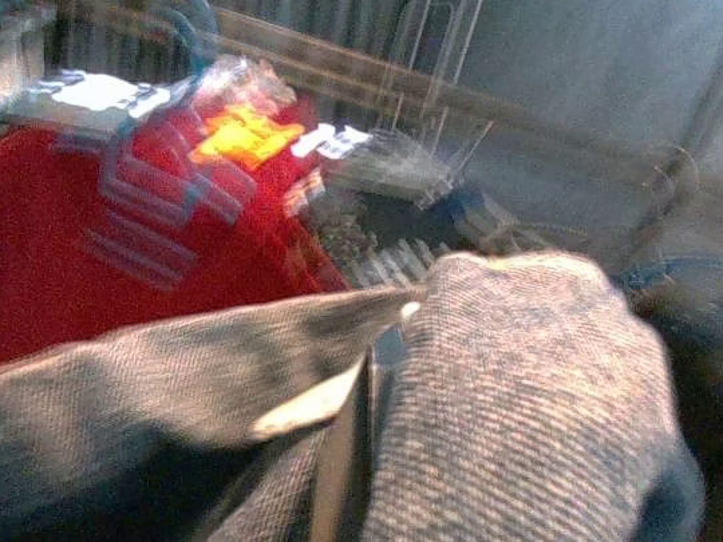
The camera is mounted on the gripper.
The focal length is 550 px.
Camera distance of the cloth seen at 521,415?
about 6.0 cm
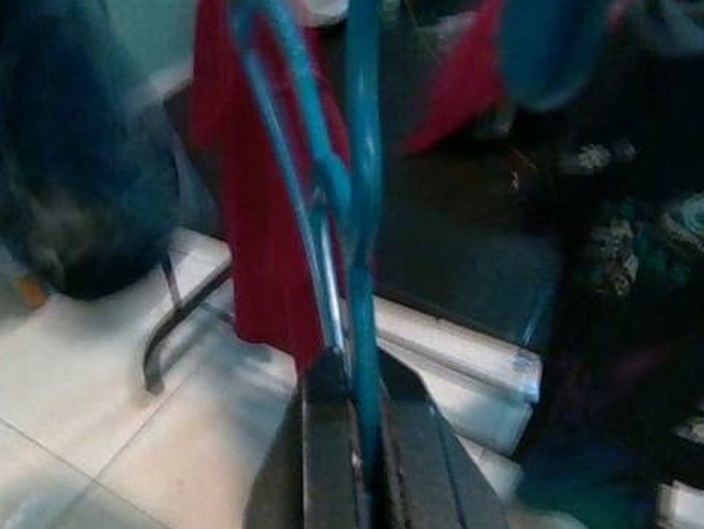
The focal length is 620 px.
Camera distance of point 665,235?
about 51.8 cm
